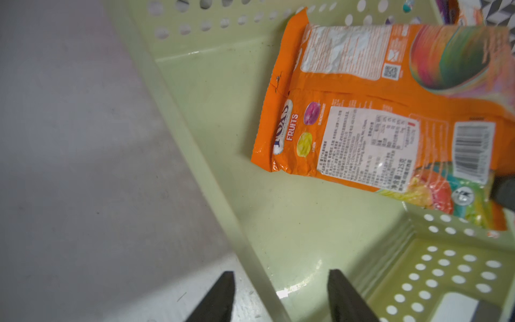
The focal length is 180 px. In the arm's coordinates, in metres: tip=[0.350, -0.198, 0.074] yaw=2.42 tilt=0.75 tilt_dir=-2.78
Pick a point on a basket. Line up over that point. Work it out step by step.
Basket: pixel (410, 256)
Spot straight below the gripper: (245, 250)
Error right in the image: about 0.198 m
Error up in the image: about -0.022 m
Image right, in the arm's axes = (cos(yaw), sin(yaw)) = (cos(2.42), sin(2.42)) = (-0.751, 0.661)
Image up, in the arm's axes = (-sin(yaw), cos(yaw)) = (-0.661, -0.751)
Move = error right * image right + error up * image up = 0.198 * (-0.751, 0.661) + (-0.022) * (-0.661, -0.751) = (-0.134, 0.147) m
Goal = tip + move = (0.350, -0.198) + (-0.134, 0.147) = (0.216, -0.051) m
Distance to move = sqrt((-0.134)^2 + 0.147^2) = 0.199 m
Lined up before the move (within 0.02 m)? 0.199 >= 0.02, so no
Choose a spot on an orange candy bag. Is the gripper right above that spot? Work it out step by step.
Orange candy bag: pixel (389, 112)
Spot straight below the gripper: (245, 250)
Error right in the image: about 0.080 m
Error up in the image: about 0.093 m
Image right, in the arm's axes = (cos(yaw), sin(yaw)) = (cos(2.42), sin(2.42)) = (-0.751, 0.661)
Image up, in the arm's axes = (-sin(yaw), cos(yaw)) = (-0.661, -0.751)
Move = error right * image right + error up * image up = 0.080 * (-0.751, 0.661) + 0.093 * (-0.661, -0.751) = (-0.122, -0.017) m
Goal = tip + move = (0.350, -0.198) + (-0.122, -0.017) = (0.228, -0.215) m
Distance to move = sqrt((-0.122)^2 + (-0.017)^2) = 0.123 m
Lined up (within 0.02 m)? 0.123 >= 0.02, so no
